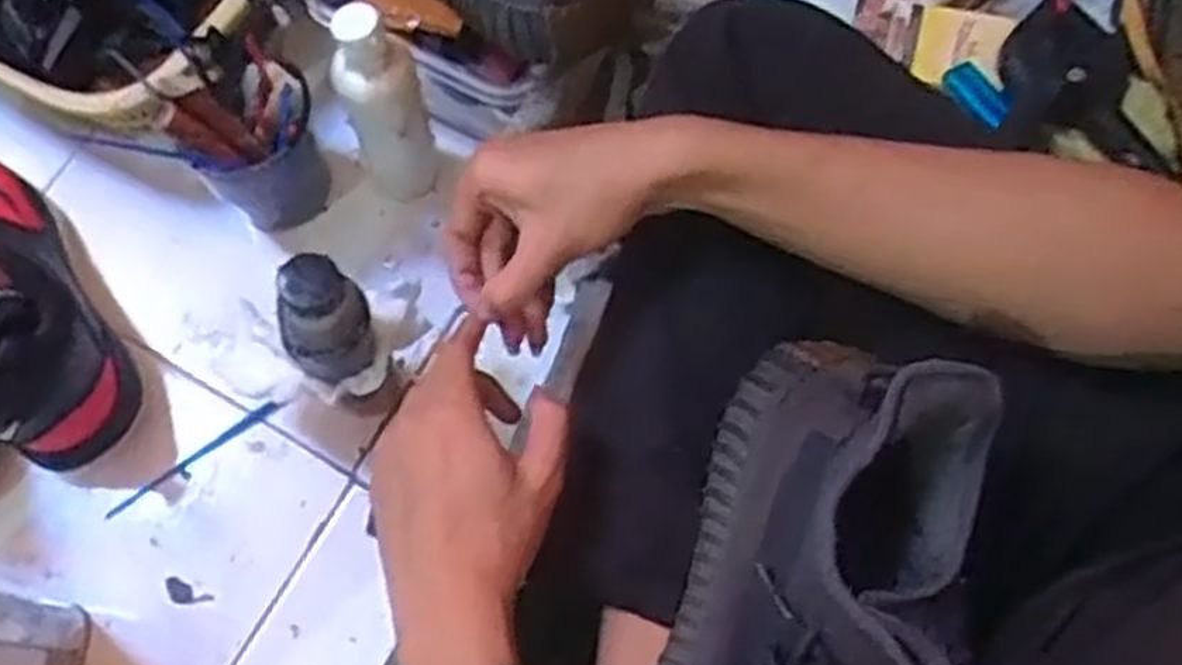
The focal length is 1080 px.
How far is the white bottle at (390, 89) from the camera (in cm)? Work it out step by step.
Edges: (345, 5), (421, 197)
Real span parallel to the image plane ≈ 12.5 cm
Span in pixels = √((421 − 345)² + (197 − 5)²) = 206 px
Depth = focal length × real span ÷ span in pixels = 1080 × 12.5 ÷ 206 = 65.5 cm
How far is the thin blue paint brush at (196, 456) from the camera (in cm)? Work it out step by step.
Edges: (105, 514), (288, 397)
Real span parallel to the image plane ≈ 13.9 cm
Span in pixels = √((288 − 105)² + (514 − 397)²) = 217 px
Depth = focal length × real span ÷ span in pixels = 1080 × 13.9 ÷ 217 = 69.2 cm
